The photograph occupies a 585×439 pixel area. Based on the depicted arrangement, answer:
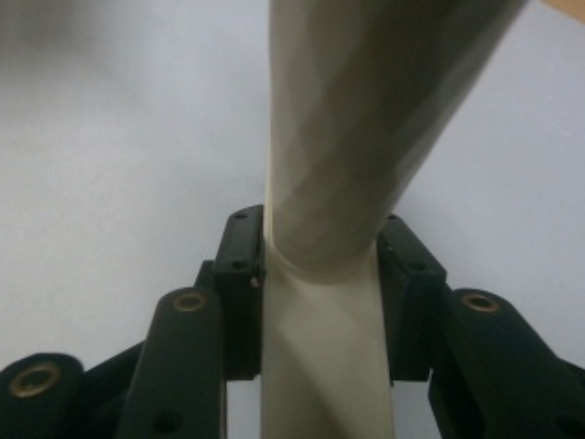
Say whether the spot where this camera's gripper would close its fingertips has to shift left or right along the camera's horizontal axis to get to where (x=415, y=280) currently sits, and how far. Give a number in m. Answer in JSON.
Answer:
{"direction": "right", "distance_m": 0.021}

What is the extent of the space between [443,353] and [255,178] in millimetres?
145

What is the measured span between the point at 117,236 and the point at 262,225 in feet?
0.364

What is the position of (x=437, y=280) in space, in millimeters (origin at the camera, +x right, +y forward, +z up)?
(28, 78, -12)

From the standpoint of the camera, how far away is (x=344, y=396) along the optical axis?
7.6 centimetres

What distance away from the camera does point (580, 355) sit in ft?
0.581

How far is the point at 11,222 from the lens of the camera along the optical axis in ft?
0.600

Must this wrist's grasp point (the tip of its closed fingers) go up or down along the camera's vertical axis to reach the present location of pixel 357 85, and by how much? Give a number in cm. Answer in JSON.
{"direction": "up", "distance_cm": 2.3}

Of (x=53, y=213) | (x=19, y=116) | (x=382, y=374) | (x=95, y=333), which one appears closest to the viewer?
(x=382, y=374)

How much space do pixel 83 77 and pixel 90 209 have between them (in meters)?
0.090

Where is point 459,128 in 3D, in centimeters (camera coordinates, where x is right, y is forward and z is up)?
(9.4, 22.8, 5.1)

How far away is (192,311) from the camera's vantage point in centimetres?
7.1

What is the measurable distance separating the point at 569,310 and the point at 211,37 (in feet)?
0.801

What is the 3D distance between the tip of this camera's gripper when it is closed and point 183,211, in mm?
99

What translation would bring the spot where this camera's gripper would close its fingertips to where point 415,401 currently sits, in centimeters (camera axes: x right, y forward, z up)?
(4.7, 5.1, -6.6)

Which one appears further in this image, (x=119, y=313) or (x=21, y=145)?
(x=21, y=145)

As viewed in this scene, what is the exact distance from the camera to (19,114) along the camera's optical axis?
211mm

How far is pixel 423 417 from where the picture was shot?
0.528ft

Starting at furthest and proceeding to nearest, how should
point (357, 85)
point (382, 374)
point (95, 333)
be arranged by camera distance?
point (95, 333)
point (382, 374)
point (357, 85)

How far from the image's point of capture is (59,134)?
20.7 cm

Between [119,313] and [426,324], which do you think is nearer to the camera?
[426,324]

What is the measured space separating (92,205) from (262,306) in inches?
5.59

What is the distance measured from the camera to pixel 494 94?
0.243 m

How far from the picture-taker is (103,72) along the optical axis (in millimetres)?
229

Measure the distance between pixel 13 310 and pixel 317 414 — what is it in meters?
0.155

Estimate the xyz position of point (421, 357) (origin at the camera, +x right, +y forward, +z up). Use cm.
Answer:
(2.6, 8.2, -2.8)

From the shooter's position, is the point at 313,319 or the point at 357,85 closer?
the point at 357,85
